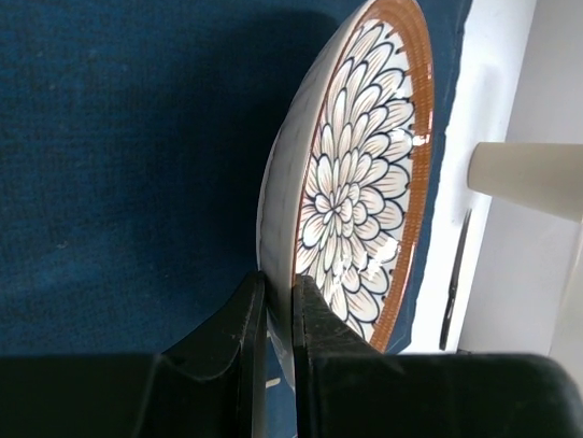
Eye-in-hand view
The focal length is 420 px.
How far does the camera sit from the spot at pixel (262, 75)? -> 19.1 centimetres
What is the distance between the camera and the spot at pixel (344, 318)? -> 26.4 centimetres
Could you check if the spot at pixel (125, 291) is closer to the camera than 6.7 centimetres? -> no
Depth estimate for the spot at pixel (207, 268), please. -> 19.3 centimetres
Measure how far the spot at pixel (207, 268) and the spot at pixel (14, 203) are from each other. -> 8.4 centimetres
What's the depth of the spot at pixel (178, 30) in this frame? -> 15.4 centimetres
